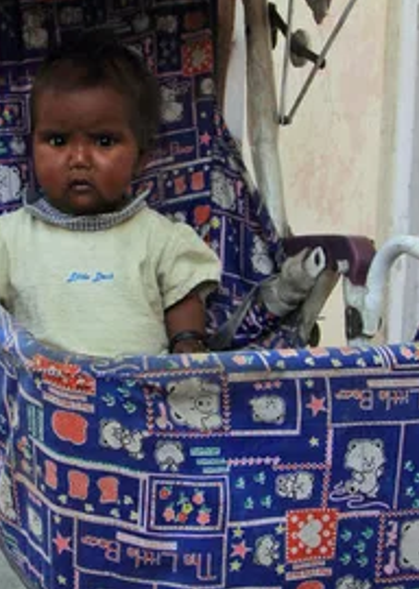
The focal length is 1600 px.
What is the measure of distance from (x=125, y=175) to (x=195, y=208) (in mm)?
426

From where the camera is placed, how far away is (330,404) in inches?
85.9

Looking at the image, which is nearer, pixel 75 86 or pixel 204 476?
pixel 204 476

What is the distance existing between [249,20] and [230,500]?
1.59 metres

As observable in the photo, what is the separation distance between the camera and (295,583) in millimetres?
2226

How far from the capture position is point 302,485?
2.20 m

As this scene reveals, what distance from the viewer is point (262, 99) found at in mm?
3502

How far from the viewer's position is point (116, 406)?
6.90 feet

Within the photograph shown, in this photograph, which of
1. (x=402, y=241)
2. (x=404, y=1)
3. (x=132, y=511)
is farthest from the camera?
(x=404, y=1)

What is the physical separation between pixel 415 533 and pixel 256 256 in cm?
132

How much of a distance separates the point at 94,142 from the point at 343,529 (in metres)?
1.12

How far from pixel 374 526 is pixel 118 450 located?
39 cm

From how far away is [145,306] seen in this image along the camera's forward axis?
3.10m

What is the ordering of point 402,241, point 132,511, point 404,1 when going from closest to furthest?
point 132,511
point 402,241
point 404,1

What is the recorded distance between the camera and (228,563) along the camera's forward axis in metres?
2.18

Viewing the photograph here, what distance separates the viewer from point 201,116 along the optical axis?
3.54m

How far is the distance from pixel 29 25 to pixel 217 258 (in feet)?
2.21

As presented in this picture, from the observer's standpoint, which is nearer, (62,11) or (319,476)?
(319,476)

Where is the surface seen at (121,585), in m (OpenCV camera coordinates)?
(-0.12, 0.40, 2.17)

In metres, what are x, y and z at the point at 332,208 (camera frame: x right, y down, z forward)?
(0.44, -0.31, 5.72)

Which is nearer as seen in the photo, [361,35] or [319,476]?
[319,476]

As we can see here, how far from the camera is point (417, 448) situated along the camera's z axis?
7.35ft

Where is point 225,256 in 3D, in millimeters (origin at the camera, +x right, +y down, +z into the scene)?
(36, -83, 3492)
